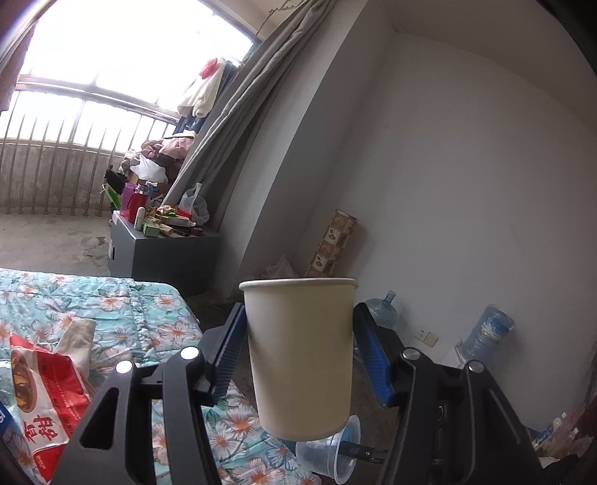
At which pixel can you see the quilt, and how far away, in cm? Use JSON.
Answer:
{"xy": [153, 312], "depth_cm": 41.3}

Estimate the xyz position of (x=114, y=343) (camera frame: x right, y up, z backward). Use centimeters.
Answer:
(-31.3, -16.7, -27.5)

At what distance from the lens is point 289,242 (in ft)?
5.632

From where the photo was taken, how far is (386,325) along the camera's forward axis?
1.328 m

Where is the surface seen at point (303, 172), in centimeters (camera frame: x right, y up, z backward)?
(2.9, 44.6, -143.9)

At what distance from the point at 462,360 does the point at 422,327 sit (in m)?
0.403

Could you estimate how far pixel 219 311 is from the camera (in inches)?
49.97

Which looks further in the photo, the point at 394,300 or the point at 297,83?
the point at 394,300

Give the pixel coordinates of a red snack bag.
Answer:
(43,395)

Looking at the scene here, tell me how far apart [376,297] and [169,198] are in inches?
59.21

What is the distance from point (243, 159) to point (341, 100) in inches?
30.82

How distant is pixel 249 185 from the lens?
4.440ft

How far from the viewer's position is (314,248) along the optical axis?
1.783 meters

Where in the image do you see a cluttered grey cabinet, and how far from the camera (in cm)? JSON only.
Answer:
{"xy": [161, 251], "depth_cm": 93.8}

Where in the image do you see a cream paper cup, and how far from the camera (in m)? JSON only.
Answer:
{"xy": [299, 357], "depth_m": 0.093}

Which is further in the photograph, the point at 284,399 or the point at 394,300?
the point at 394,300

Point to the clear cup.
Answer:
(331, 456)

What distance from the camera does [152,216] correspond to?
980 millimetres

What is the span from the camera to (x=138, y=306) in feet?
1.297

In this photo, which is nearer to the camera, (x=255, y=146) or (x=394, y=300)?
(x=255, y=146)

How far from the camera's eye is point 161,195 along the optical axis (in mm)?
1329

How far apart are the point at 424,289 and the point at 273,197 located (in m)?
1.164
